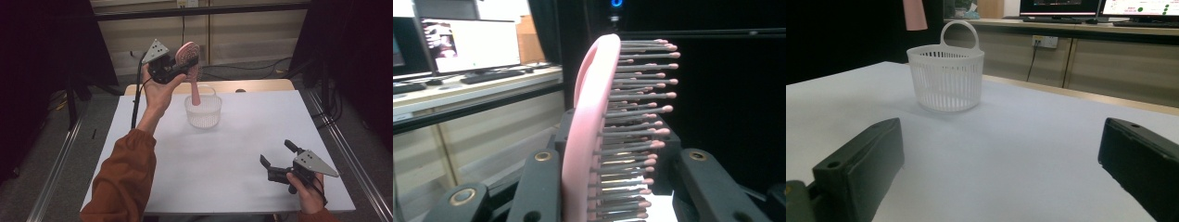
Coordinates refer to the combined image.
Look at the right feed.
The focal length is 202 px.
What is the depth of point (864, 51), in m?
0.938
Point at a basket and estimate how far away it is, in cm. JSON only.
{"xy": [945, 78], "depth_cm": 31.3}
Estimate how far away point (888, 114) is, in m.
0.338
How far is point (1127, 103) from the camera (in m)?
0.433
